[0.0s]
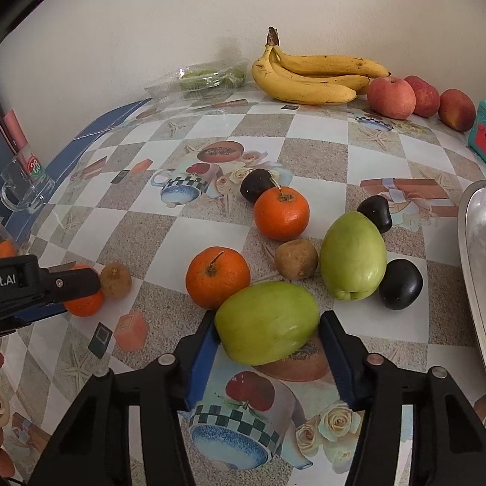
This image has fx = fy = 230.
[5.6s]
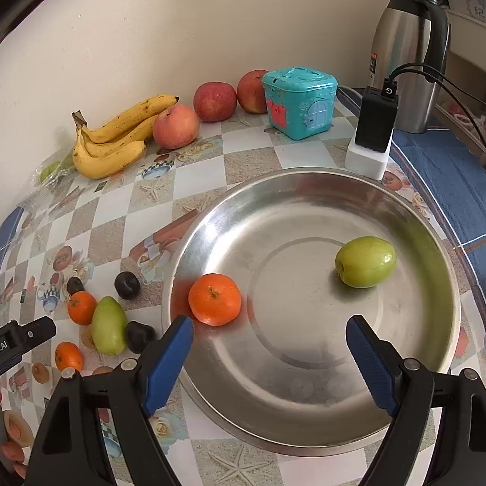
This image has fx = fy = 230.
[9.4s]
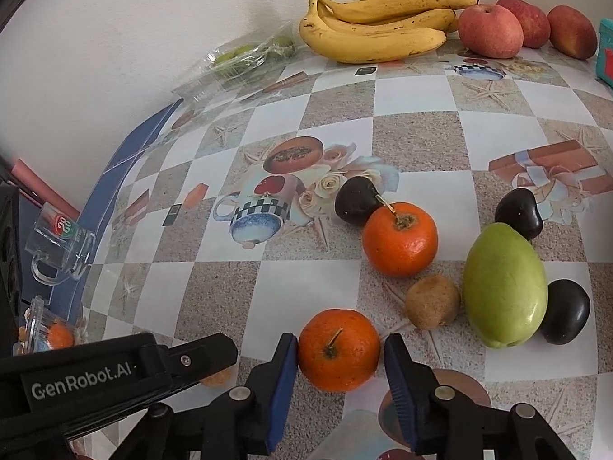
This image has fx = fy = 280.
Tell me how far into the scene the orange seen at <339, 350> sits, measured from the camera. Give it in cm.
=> ~10.6 cm
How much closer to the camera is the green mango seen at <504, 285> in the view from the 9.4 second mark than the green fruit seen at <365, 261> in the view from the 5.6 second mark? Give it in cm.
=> 6.4 cm
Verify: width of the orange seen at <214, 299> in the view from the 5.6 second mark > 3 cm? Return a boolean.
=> true
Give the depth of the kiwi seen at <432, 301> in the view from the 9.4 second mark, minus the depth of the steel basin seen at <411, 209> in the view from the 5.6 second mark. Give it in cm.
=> -6.4 cm
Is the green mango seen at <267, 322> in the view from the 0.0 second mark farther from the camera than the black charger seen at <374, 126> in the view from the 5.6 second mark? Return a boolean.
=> false
